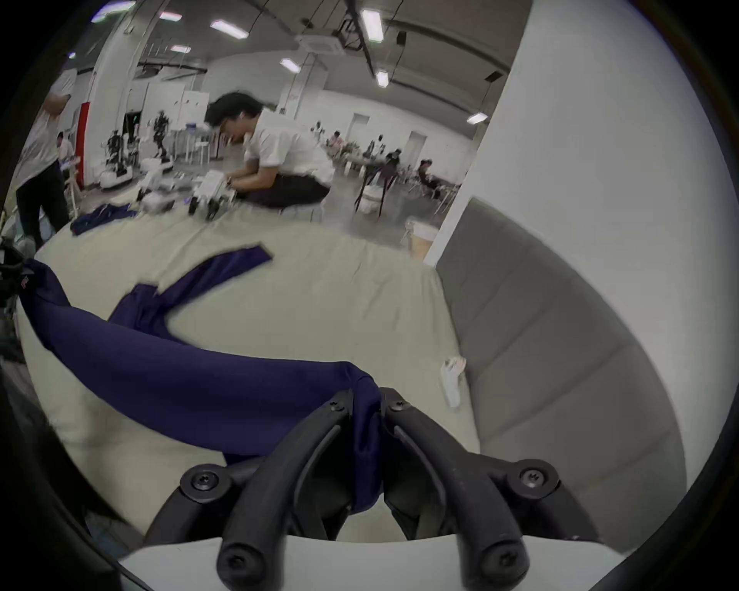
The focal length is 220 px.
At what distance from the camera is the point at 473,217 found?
0.737 metres

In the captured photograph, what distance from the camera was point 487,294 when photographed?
53.4 centimetres

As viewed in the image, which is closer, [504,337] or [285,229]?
[504,337]

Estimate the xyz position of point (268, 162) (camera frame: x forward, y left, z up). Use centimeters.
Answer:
(83.7, 47.6, 62.8)

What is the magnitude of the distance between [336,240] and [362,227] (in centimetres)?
174.0

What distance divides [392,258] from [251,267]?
559 mm

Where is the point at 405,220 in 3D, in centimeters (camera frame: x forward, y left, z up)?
(337.5, -57.7, 122.0)

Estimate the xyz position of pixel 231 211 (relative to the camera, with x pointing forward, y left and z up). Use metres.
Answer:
(0.804, 0.613, 0.377)

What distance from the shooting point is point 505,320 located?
0.438 metres

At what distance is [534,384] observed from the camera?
0.301 metres

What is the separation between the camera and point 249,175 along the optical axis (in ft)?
3.368

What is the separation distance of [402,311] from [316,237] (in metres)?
0.459

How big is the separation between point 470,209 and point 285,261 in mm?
721

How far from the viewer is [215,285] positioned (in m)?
0.468

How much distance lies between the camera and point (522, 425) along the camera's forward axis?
0.934 feet

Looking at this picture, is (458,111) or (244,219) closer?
(244,219)

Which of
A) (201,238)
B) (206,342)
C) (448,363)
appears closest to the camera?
(206,342)

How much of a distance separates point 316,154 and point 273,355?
1.066 metres

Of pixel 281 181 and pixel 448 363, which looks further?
pixel 281 181

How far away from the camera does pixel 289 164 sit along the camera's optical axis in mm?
943

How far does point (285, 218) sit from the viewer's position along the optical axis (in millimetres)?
890

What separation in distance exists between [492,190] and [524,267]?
1.860 ft

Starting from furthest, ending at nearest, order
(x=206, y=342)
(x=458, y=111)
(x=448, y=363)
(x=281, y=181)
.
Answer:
(x=458, y=111) → (x=281, y=181) → (x=448, y=363) → (x=206, y=342)
